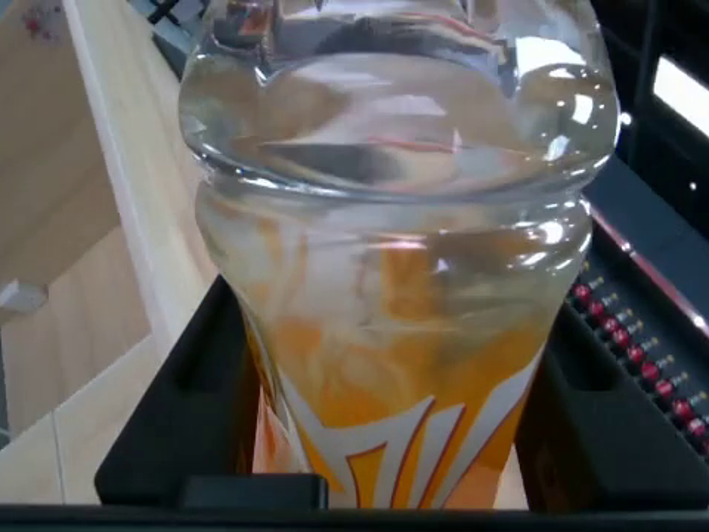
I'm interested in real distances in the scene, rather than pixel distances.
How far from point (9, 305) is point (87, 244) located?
24.6 cm

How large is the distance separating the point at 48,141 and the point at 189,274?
2.337ft

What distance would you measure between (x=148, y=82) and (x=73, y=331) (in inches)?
26.54

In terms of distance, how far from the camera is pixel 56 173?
1001 millimetres

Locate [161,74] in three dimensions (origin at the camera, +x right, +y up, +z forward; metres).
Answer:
(-0.325, 0.323, 0.801)

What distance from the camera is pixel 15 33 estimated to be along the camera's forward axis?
31.58 inches

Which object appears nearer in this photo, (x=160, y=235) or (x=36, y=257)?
(x=160, y=235)

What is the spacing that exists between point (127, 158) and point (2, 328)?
1022mm

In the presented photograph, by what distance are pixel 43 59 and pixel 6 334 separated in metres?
0.770

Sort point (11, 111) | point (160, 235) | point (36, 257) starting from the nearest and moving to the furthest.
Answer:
point (160, 235), point (11, 111), point (36, 257)

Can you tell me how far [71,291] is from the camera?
3.841 ft

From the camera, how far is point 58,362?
1.097 meters

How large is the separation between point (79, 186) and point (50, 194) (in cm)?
5.8

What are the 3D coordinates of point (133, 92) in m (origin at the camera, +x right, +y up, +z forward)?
(-0.312, 0.245, 0.670)

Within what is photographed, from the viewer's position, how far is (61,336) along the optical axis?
112.9 cm

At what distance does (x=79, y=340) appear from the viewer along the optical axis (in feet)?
3.591

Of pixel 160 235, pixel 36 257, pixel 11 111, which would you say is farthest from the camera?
pixel 36 257

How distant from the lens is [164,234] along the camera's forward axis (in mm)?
478

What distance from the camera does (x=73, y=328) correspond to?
1.119m

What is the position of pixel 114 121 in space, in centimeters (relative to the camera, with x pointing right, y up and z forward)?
(-28.7, 17.2, 56.6)

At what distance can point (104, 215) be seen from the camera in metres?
1.120
